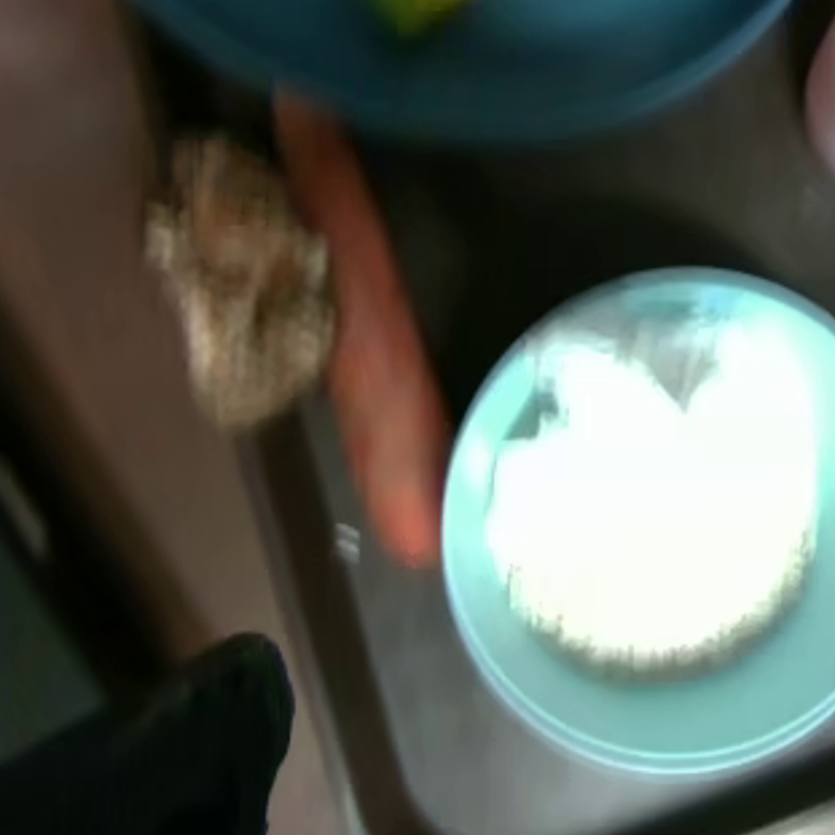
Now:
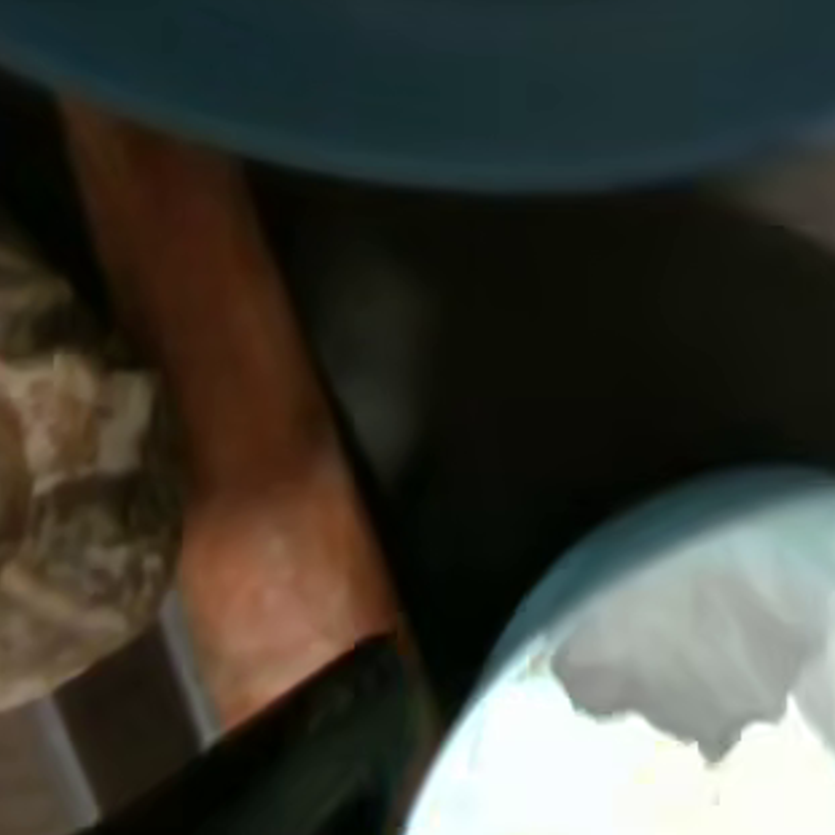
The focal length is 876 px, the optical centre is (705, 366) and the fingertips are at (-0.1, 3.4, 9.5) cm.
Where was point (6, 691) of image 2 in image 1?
[260, 395]
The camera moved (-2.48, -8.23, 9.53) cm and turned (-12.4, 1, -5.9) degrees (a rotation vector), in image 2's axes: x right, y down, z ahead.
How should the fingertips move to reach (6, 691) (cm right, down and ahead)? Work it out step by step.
Match in image 1: (260, 395)
Lens distortion: small
With the camera's turn undone = (260, 395) rotated by (12.4, -1, 5.9) degrees = (240, 155)
Disparity in y = 155 - 691 = -536 px
Pixels from centre = 155 - 366 = -211 px
Depth = (focal length × move down - pixels from centre × move ahead) / disparity = (876 × (-8.23) - (-211) × 9.53) / (-536) = (-7209.48 - (-2010.83)) / (-536) = -5198.65 / (-536) = 9.7 cm
Right of the camera ≈ -7.9 cm
Down from the camera ≈ 3.7 cm
From the fingertips = (right, down, depth) - fingertips = (-7.9, 3.7, 9.7) - (-0.1, 3.4, 9.5) = (-7.8, 0.3, 0.2) cm
Between the fingers? no
